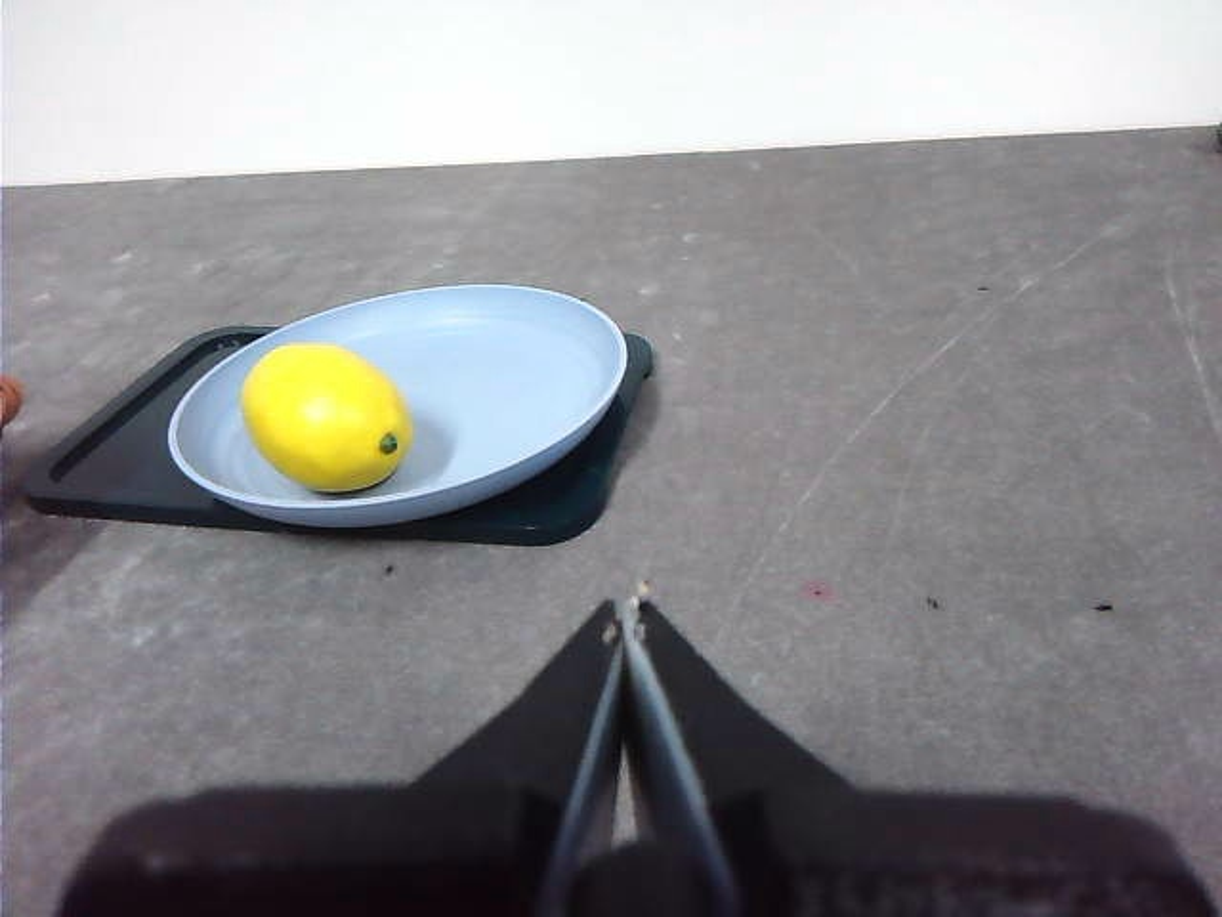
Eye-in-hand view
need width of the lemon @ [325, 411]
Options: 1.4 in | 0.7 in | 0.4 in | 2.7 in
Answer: 2.7 in
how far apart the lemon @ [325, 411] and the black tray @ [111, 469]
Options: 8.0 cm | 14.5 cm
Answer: 14.5 cm
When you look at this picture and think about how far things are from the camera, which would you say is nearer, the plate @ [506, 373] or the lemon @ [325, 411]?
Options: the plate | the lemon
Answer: the lemon
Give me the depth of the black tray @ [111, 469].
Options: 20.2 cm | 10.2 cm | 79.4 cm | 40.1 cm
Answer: 40.1 cm
